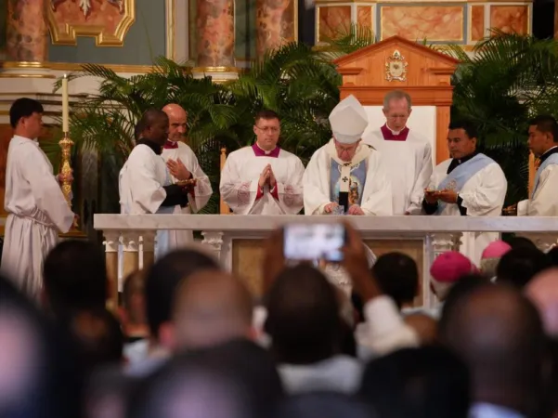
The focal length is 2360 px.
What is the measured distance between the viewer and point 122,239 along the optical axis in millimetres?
16172

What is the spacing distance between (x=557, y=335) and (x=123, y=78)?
19758 millimetres

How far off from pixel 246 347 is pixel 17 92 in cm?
2240

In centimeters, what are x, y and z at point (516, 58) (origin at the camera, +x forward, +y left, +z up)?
(2517, -253, 161)

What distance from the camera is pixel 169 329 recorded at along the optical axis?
219 inches

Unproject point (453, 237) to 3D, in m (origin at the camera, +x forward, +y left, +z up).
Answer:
(16.34, -1.21, -0.20)

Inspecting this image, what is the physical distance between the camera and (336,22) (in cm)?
2858

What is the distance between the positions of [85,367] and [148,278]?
6.93 feet

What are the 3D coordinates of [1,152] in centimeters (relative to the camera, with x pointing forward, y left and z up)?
(2625, 308, 62)

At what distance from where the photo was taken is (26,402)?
348cm

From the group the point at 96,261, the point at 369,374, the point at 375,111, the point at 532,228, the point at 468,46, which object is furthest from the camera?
the point at 468,46

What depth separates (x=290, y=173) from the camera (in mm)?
19219

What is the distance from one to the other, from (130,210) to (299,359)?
13.3 meters

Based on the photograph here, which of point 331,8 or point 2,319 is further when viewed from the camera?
point 331,8

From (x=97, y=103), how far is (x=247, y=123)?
1698 millimetres

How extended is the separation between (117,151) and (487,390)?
2132 cm

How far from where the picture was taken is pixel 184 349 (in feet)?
13.6

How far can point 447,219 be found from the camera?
15.8 m

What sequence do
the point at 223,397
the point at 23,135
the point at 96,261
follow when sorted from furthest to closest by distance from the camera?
the point at 23,135 > the point at 96,261 > the point at 223,397

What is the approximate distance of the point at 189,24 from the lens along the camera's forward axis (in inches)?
1117

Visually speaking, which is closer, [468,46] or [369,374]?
[369,374]

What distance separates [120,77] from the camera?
2545 cm

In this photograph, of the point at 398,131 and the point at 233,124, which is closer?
the point at 398,131
